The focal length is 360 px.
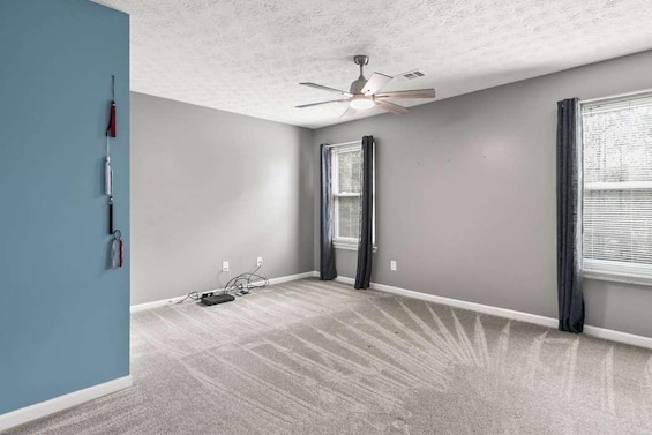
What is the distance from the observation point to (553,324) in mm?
3526

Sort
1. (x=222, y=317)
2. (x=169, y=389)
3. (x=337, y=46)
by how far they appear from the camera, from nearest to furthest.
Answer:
(x=169, y=389) < (x=337, y=46) < (x=222, y=317)

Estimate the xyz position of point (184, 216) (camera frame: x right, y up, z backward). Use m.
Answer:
(-1.82, 0.02, -4.67)

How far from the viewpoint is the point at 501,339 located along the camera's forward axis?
3241 millimetres

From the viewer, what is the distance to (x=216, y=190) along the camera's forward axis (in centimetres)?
498

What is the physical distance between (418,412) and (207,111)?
433cm

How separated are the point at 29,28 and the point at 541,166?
168 inches

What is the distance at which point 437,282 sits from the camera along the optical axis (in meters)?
4.51

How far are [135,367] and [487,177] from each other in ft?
12.7

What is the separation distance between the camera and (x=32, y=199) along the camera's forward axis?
216 cm

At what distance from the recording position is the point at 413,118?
186 inches

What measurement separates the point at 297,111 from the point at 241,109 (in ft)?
2.48

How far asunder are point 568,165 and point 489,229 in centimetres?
104

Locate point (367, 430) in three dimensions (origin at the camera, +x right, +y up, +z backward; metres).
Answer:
(0.23, -1.18, -1.98)

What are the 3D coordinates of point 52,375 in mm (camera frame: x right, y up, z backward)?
(-1641, -950, -2219)

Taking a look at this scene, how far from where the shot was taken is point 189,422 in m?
2.09

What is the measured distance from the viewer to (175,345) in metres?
3.23

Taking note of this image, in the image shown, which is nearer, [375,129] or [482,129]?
[482,129]

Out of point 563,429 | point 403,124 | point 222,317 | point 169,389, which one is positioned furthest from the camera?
point 403,124

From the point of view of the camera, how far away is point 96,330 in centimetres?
238

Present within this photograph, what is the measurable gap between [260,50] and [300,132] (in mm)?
2936

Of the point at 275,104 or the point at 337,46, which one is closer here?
the point at 337,46

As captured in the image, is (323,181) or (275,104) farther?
(323,181)
